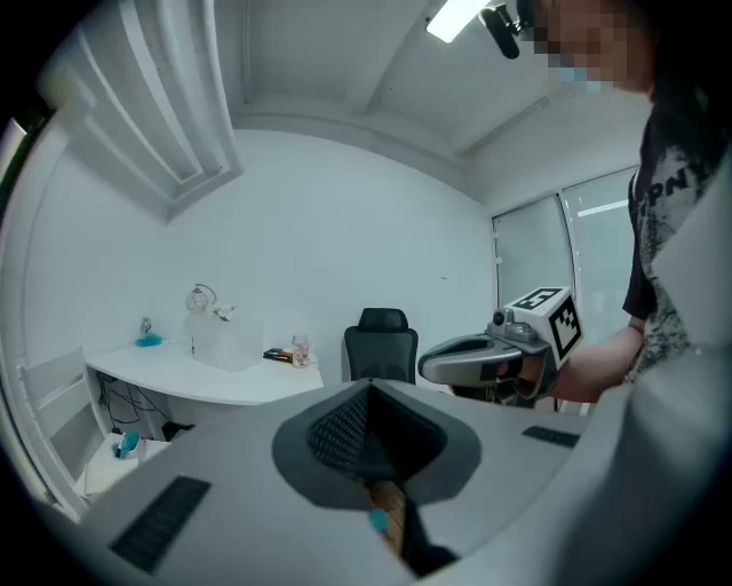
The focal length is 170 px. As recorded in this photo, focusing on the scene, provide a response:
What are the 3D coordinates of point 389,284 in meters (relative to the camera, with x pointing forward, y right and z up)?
(1.327, 0.173, 0.071)

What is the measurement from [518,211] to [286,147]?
244.2 centimetres

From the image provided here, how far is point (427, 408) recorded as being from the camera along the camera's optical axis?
0.219ft

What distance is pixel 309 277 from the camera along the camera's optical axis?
1.125m

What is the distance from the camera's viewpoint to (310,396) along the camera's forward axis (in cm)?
7.9

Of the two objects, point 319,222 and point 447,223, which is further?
point 447,223

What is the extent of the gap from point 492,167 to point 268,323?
2.933 m

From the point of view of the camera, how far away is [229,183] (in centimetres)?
92.9

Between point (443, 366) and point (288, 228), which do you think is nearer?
point (443, 366)

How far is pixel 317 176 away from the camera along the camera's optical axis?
1156 millimetres

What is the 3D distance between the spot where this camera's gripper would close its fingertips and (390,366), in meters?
1.075

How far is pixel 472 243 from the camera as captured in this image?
1.704 meters

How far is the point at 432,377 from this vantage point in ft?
0.521

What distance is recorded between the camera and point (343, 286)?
1.202 metres

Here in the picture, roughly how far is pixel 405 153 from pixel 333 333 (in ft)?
6.583

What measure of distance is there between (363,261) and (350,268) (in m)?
0.111

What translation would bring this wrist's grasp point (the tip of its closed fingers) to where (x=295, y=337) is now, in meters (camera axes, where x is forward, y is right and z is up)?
(0.715, -0.370, -0.168)

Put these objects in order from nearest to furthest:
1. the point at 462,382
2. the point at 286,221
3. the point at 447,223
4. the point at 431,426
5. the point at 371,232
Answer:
the point at 431,426
the point at 462,382
the point at 286,221
the point at 371,232
the point at 447,223

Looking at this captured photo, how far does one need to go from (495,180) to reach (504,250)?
0.894 meters

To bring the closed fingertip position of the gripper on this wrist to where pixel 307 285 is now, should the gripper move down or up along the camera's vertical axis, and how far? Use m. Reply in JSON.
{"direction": "up", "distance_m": 0.107}

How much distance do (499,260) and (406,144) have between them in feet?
5.765

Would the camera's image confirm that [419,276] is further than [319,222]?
Yes

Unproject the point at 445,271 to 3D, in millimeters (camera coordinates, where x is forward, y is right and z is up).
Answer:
(1536, 737, 205)

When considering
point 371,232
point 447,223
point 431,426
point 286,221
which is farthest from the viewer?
point 447,223

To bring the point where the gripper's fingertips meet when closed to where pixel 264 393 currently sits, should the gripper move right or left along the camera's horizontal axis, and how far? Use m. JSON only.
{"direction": "left", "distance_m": 0.387}

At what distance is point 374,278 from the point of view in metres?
1.287

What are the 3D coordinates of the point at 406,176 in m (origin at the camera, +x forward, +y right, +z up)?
(1.441, 0.376, 1.113)
